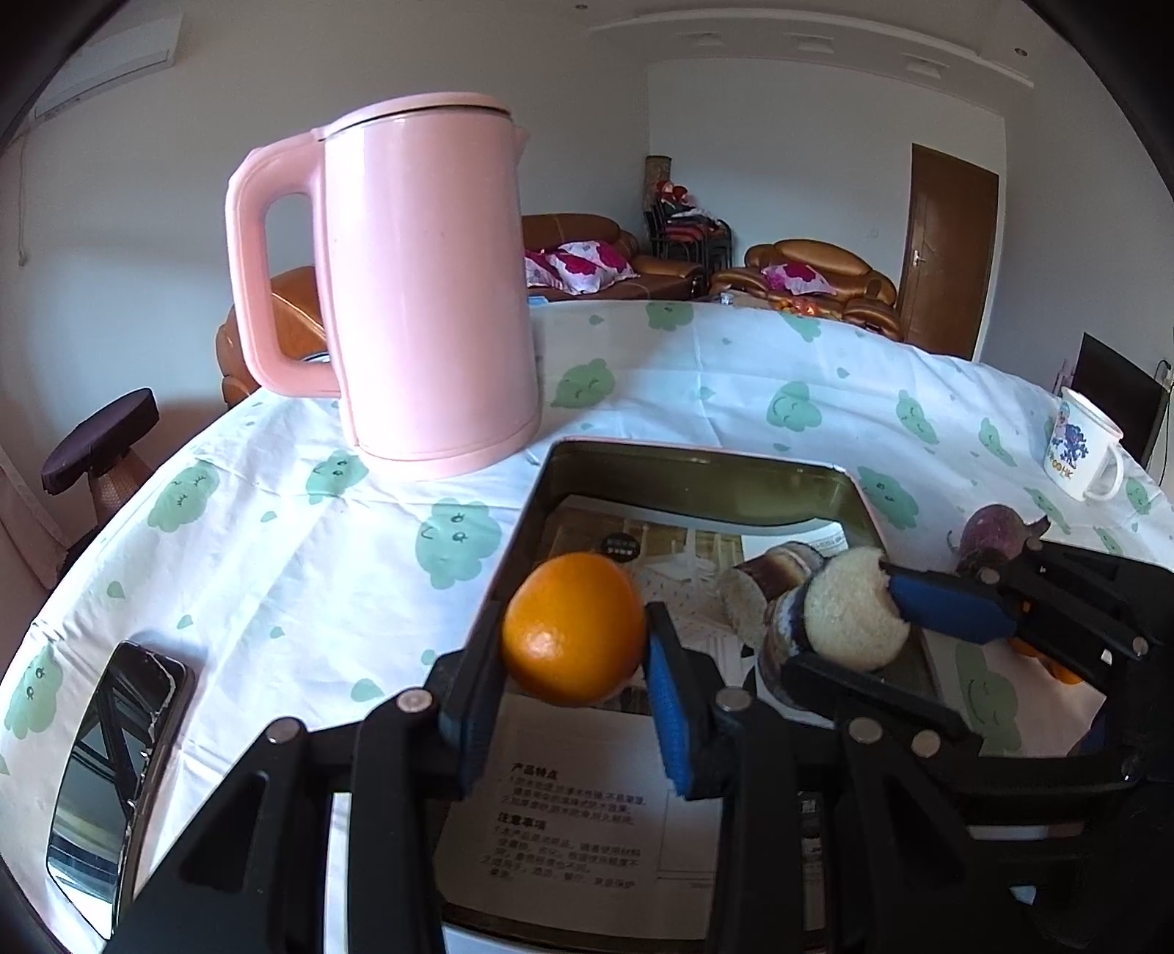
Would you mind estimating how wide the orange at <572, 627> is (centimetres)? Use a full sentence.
The span of the orange at <572, 627> from edge to edge is 3.4 centimetres.

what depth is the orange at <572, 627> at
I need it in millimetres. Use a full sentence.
The camera sees the orange at <572, 627> at a depth of 96 millimetres.

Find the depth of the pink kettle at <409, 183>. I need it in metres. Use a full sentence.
The estimated depth of the pink kettle at <409, 183> from the camera is 0.174 metres.

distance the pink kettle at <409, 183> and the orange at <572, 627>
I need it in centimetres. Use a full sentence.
The Euclidean distance from the pink kettle at <409, 183> to the orange at <572, 627> measures 22.0 centimetres.

